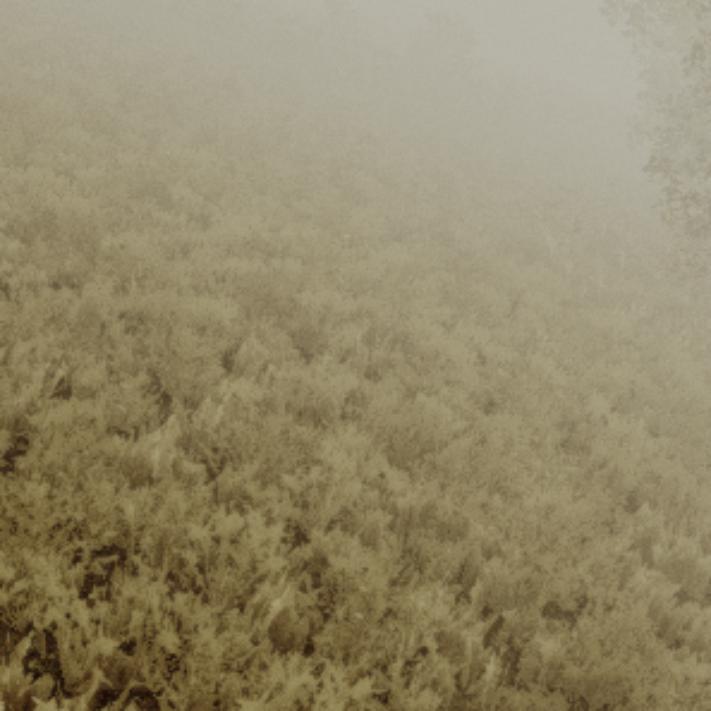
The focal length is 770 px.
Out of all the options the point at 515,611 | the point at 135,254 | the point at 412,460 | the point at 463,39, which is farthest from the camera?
the point at 463,39

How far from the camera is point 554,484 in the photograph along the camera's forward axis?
6.66 m

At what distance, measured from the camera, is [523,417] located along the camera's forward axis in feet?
24.2

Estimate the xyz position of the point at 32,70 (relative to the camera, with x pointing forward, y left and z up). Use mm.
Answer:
(13652, 5905, 5264)

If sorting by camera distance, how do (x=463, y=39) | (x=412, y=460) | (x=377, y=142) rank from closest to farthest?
(x=412, y=460) → (x=377, y=142) → (x=463, y=39)

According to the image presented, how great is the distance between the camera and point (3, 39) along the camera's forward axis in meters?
15.2

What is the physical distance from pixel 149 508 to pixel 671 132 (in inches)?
614

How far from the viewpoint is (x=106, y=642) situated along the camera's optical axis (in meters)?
4.05

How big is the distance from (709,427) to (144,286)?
596 cm

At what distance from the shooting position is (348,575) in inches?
200

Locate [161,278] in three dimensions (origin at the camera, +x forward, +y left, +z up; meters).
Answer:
(7.66, 1.90, 0.81)

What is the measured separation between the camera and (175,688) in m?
4.52

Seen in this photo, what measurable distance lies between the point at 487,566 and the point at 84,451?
279 centimetres

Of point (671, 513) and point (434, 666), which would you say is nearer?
point (434, 666)

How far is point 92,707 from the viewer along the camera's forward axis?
4.28 metres

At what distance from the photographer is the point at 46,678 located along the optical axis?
13.1 ft

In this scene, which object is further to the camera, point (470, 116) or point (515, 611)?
point (470, 116)

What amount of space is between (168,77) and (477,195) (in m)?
7.72

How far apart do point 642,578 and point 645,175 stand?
2265 centimetres

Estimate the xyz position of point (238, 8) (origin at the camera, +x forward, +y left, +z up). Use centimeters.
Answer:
(2602, 423, 1253)

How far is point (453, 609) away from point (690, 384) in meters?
5.09

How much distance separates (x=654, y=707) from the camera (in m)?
4.65

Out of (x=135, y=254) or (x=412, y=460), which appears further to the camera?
(x=135, y=254)
